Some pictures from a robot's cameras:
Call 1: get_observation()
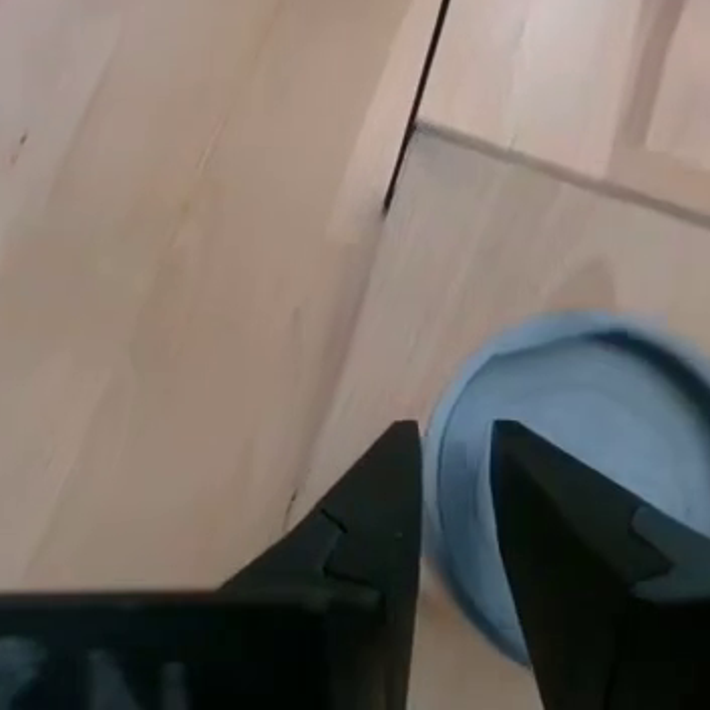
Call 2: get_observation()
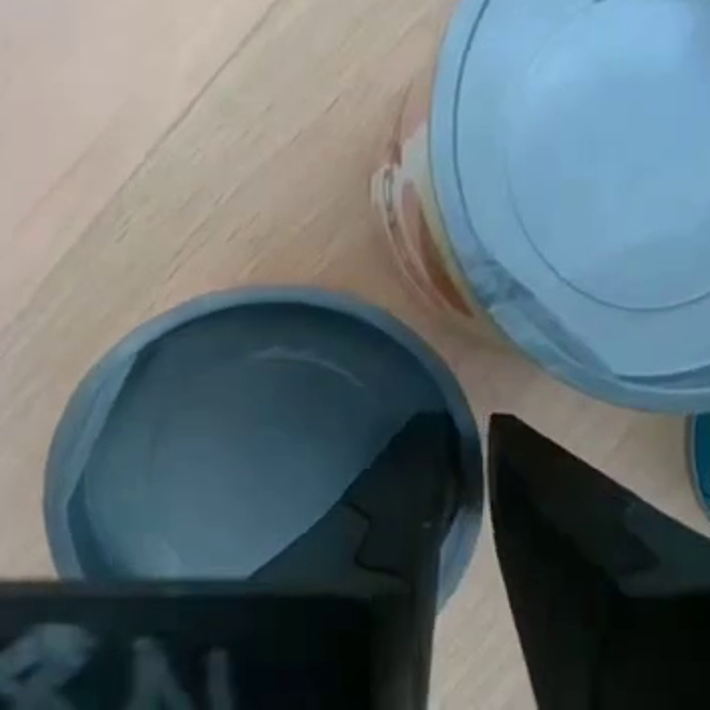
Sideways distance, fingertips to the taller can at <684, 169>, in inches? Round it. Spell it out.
One inch right
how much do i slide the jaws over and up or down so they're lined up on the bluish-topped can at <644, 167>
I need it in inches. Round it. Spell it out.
One inch right and two inches up
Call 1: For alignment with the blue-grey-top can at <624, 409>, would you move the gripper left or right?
Right
